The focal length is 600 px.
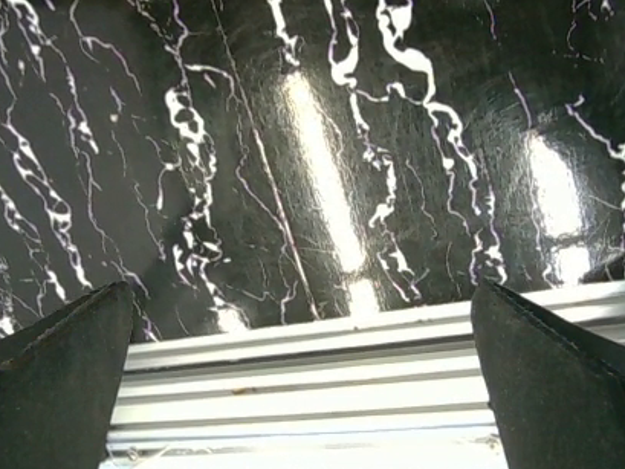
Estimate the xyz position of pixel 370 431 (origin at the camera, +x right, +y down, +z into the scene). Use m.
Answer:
(0.048, 0.162, 0.497)

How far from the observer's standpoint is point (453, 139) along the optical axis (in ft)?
1.28

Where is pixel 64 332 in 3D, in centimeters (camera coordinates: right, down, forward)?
(-4.6, 1.8, 11.1)

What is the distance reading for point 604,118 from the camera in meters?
0.36

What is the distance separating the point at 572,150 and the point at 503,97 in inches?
2.12

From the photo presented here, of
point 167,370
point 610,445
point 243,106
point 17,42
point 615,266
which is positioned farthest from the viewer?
point 167,370

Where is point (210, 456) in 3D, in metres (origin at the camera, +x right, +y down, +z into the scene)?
(-0.096, 0.208, 0.566)

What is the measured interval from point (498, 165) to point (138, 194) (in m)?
0.28

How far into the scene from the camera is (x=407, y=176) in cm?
40.8

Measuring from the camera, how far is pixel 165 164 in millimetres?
463

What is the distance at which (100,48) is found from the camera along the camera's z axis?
0.44 m

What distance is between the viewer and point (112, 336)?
0.14 metres

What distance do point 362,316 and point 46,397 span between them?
36.9 cm

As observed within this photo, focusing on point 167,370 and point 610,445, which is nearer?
point 610,445

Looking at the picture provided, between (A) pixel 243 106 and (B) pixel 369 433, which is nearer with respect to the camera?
(A) pixel 243 106

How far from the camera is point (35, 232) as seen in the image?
533mm

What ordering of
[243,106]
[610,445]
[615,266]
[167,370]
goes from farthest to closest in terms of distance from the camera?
[167,370] → [243,106] → [615,266] → [610,445]

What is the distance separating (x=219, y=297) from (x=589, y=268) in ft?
0.92

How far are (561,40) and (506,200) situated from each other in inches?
4.10

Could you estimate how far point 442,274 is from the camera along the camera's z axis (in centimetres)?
42.7

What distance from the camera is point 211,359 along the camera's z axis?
0.53 m

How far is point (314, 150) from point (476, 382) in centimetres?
21.1

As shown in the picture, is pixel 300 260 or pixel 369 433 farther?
pixel 369 433
